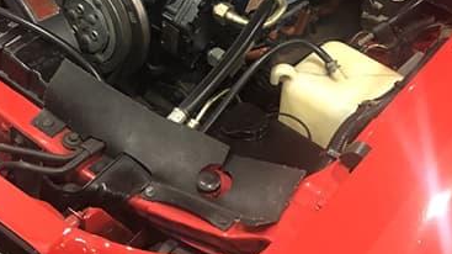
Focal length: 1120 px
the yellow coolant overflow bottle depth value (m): 1.79
